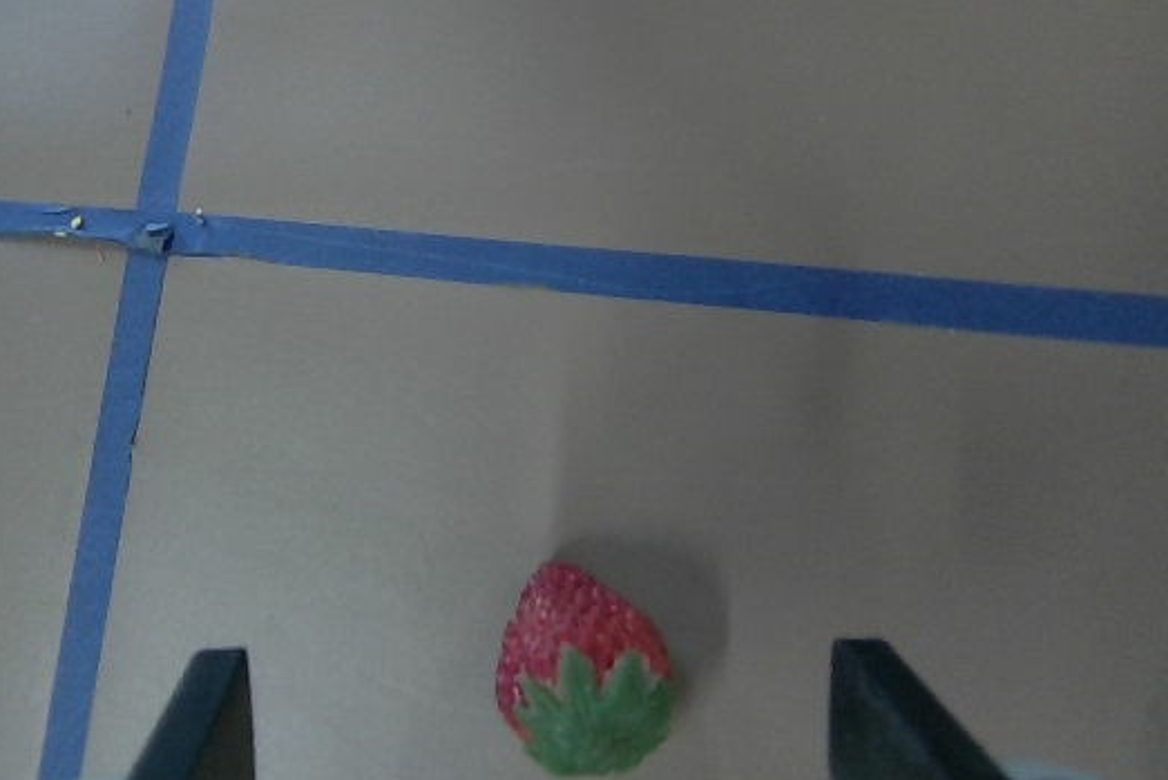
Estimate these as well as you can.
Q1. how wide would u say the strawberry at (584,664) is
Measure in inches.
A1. 1.3

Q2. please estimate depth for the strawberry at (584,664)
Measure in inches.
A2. 7.2

